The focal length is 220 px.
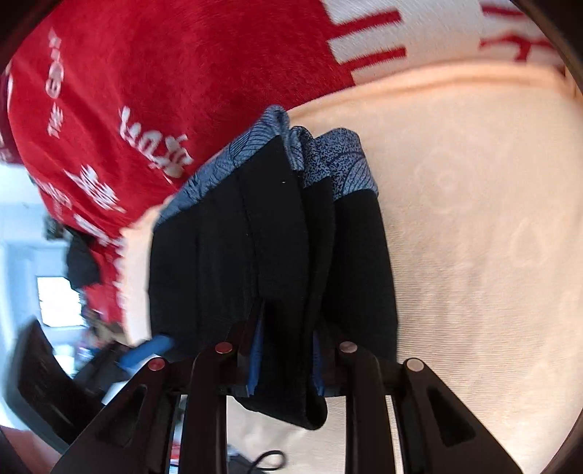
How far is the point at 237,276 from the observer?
0.448 feet

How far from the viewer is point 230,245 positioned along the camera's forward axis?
0.472ft

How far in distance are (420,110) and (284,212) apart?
13.2 cm

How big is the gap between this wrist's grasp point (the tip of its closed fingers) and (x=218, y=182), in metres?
0.108

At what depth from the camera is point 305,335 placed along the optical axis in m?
0.097

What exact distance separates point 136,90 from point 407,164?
0.276 m

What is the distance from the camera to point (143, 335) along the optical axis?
0.462 m

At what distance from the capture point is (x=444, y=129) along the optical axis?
11.1 cm

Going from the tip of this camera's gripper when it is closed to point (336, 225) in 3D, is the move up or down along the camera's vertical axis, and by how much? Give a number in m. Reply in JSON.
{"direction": "up", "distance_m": 0.048}

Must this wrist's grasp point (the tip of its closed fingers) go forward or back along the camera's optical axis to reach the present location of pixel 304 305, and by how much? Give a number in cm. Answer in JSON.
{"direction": "back", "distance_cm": 2.5}

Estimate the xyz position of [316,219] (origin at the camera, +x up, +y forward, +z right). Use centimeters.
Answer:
(1.5, 11.4, 1.5)

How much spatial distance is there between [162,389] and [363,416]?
0.190ft

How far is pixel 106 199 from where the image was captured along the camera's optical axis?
0.431 m

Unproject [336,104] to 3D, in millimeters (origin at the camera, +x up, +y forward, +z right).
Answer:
(129, 170, 45)

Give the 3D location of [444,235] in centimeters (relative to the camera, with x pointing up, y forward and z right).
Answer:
(0.8, 11.2, 9.6)

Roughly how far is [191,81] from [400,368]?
10.26 inches

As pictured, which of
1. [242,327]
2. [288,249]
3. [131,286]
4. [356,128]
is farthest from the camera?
[131,286]

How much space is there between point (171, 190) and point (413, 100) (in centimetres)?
41.4

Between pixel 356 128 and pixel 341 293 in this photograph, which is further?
pixel 356 128

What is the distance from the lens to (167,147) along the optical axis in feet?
0.868

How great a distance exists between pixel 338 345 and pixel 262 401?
0.059 m

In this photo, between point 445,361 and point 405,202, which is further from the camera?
point 405,202

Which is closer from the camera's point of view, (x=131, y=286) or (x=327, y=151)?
(x=327, y=151)

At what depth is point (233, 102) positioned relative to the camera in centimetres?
19.4

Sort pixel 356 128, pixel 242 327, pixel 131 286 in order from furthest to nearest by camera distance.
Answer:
pixel 131 286, pixel 356 128, pixel 242 327

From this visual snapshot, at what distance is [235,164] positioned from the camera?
0.498ft

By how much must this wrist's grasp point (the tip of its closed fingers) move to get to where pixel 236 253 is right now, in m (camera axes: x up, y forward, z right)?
(0.033, 0.010, -0.033)
